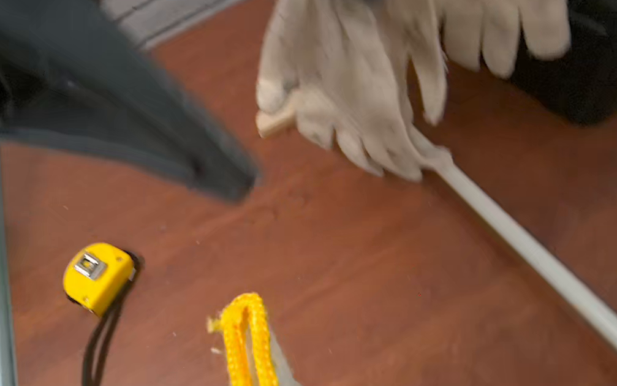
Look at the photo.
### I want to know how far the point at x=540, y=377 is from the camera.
0.283m

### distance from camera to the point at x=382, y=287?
0.334m

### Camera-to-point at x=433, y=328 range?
0.310m

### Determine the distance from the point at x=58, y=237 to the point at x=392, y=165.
0.348m

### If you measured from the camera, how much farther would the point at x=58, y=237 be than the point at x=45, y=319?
0.057m

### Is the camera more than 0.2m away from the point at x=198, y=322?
yes

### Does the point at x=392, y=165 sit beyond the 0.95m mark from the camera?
no

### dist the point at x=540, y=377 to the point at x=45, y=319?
0.407m

